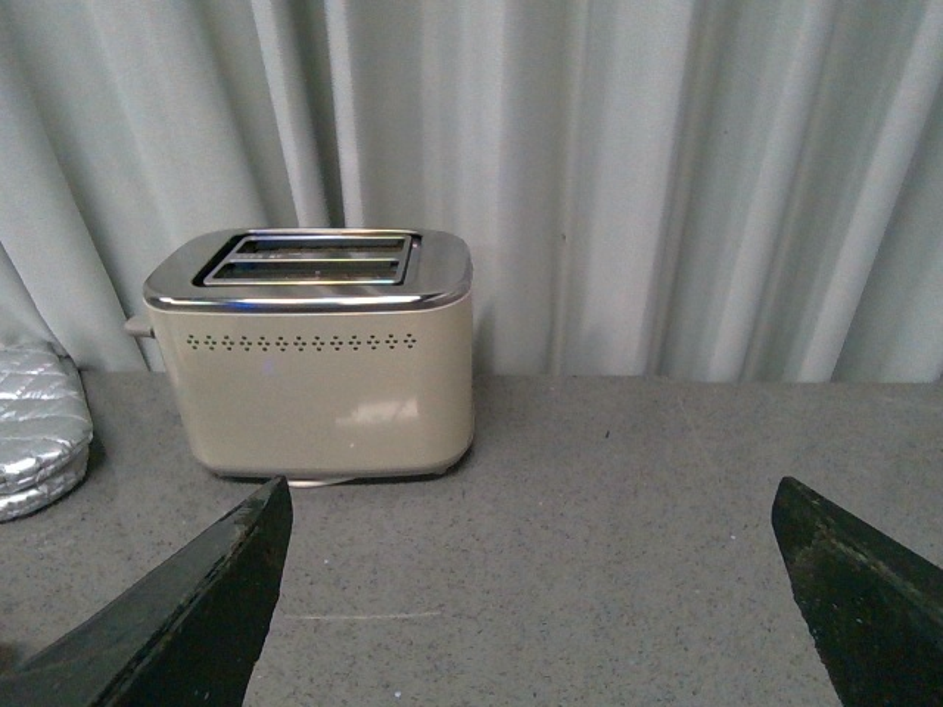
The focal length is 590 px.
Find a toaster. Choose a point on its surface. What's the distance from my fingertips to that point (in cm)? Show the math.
Where the fingertips would meet: at (518, 492), depth ≈ 10.0 cm
Toaster: at (316, 346), depth ≈ 43.2 cm
Ahead = object depth − fingertip depth = 43.2 − 10.0 = 33.2 cm
Right of the fingertips ≈ -12.3 cm
Down from the fingertips ≈ -3.3 cm
Distance = √(ahead² + right² + down²) = √(33.2² + (-12.3)² + (-3.3)²) = 35.6 cm
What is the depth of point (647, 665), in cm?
36.8
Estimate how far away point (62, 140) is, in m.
0.575
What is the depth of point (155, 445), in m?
0.561
